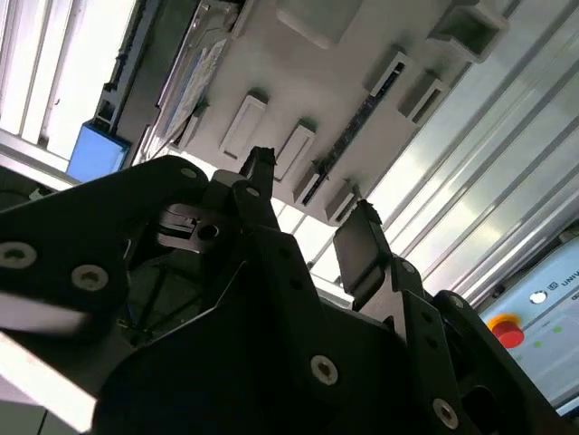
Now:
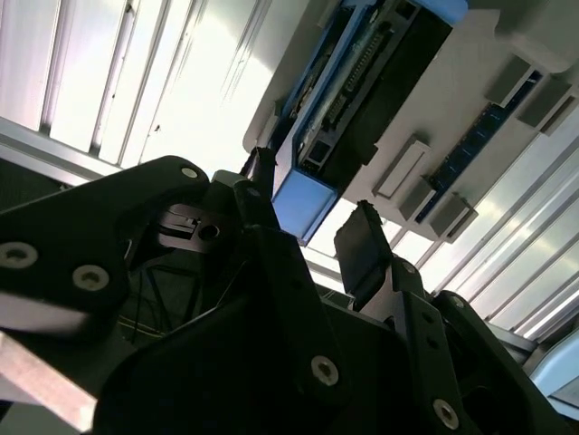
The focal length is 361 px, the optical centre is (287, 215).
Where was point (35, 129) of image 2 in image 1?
out of view
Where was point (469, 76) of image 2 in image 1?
[348, 66]
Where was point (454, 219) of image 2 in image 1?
[341, 204]
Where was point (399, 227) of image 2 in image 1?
[297, 211]
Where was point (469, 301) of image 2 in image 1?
hidden
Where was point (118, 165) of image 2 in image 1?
[19, 136]
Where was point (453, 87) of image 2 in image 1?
[334, 76]
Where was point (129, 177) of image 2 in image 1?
on the gripper
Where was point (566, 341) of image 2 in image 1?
hidden
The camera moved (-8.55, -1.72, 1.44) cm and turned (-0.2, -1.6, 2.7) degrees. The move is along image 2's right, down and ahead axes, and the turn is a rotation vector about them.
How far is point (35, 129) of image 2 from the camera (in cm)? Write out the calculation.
Same point in image 1: out of view, so can't triangulate
Depth ≈ 28.6 cm
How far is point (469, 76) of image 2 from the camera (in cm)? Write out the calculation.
Same point in image 1: (348, 66)
Lens distortion: small
Corrected for the turn = (348, 66) rotated by (0.2, 1.6, -2.7) degrees = (351, 61)
Shift in x = 351 − 469 = -118 px
Pixels from centre = 351 − 287 = 64 px
Depth = (focal length × move right − pixels from centre × move ahead) ÷ shift = (361 × (-8.55) − 64 × 1.44) ÷ (-118) = (-3086.55 − 92.16) ÷ (-118) = -3178.71 ÷ (-118) = 26.9 cm
